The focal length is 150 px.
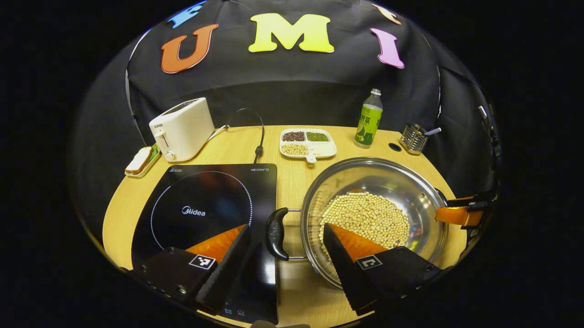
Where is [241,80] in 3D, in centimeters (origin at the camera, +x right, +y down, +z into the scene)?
(-19.2, -37.9, 45.6)

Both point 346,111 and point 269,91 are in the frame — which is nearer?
point 269,91

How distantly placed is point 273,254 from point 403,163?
43.6 cm

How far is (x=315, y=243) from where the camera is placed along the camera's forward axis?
181 millimetres

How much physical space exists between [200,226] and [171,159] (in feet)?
0.94

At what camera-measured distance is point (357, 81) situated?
474 mm

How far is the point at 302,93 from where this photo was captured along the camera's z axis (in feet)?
1.70

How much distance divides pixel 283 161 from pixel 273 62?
0.44 m

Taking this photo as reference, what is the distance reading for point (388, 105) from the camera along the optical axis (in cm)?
51.0

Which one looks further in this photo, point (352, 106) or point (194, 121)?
point (352, 106)

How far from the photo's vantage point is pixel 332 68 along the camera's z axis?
17.35 inches

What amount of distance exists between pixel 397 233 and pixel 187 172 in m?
0.43

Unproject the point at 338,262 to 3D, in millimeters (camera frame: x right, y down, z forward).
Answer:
(40, 90, 90)

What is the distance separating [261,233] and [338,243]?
10.8 cm

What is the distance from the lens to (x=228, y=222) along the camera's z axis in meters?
0.18

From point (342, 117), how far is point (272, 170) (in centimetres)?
50.4

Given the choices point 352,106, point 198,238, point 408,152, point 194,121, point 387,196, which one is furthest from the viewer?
point 352,106

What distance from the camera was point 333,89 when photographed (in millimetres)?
507

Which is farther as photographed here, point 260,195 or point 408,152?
point 408,152

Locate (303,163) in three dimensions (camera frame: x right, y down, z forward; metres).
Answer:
(0.030, -0.008, 0.352)

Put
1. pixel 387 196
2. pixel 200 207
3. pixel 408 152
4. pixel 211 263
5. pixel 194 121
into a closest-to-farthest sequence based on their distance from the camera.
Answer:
pixel 211 263
pixel 200 207
pixel 387 196
pixel 194 121
pixel 408 152

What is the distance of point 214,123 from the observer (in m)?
0.56

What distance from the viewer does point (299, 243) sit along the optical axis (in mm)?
194
